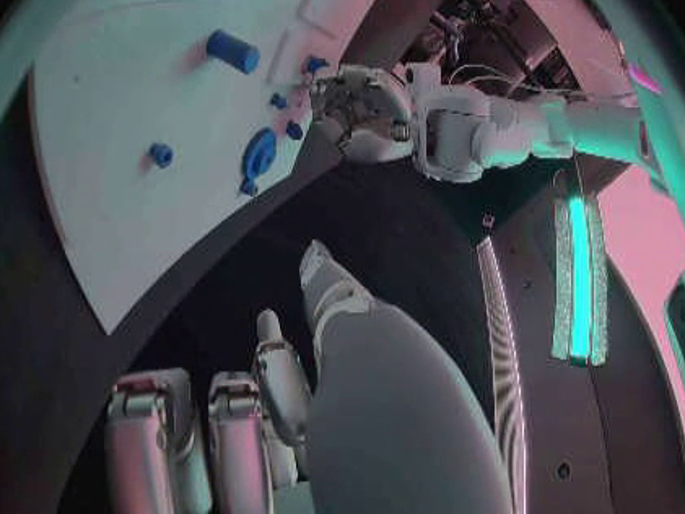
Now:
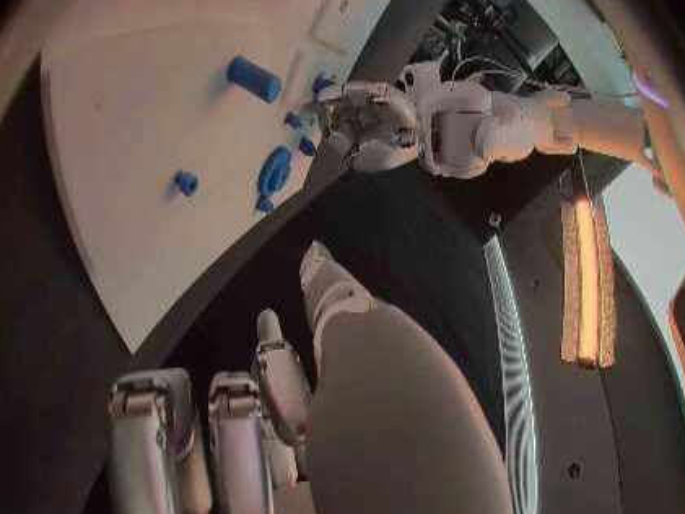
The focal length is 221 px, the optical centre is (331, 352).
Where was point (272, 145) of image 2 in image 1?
[257, 126]
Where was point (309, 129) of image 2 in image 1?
[297, 112]
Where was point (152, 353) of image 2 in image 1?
[130, 336]
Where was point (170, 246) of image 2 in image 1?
[148, 222]
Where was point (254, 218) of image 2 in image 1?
[238, 201]
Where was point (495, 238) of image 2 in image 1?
[488, 239]
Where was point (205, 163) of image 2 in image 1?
[186, 138]
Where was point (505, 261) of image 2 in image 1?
[497, 261]
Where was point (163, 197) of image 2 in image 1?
[140, 170]
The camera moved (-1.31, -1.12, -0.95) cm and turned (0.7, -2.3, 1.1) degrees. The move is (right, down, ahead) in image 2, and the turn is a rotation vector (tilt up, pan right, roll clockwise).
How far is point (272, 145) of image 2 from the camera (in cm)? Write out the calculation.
In image 1: (257, 126)
Lens distortion: too large to triangulate
Estimated depth ≈ 22.6 cm
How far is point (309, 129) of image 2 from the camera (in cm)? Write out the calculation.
In image 1: (297, 112)
Lens distortion: too large to triangulate
Estimated depth ≈ 27.9 cm
